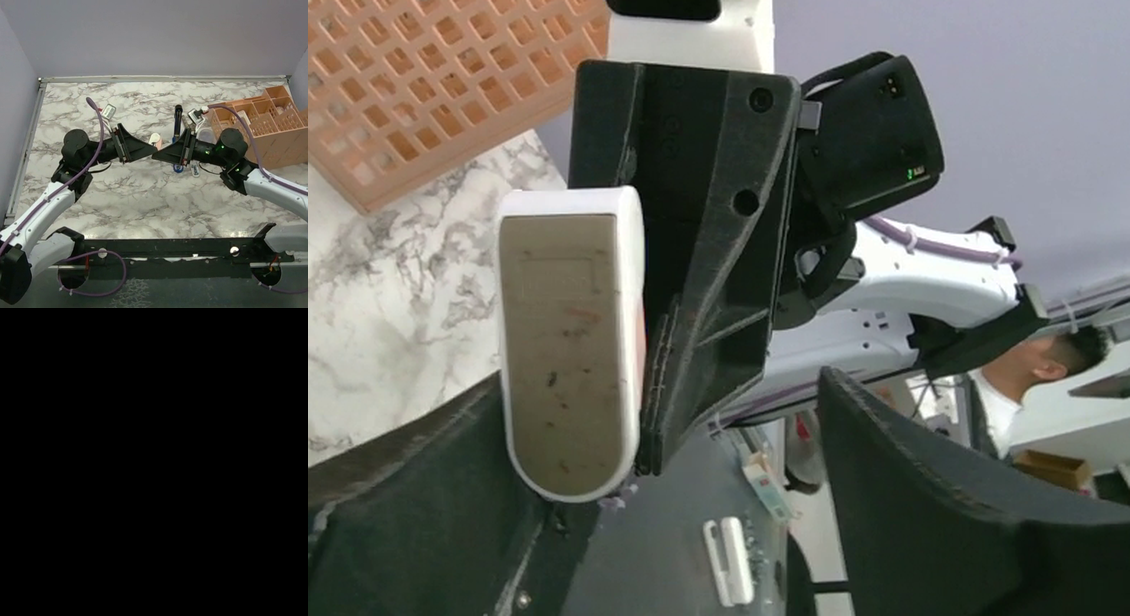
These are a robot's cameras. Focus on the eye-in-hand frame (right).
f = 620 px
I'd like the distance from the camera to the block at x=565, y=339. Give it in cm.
12.5
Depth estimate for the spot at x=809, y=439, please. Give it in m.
1.477
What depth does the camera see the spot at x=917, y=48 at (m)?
0.677
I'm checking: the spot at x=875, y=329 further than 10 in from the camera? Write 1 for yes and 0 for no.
1
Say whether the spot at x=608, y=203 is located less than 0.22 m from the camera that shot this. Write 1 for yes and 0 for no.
1
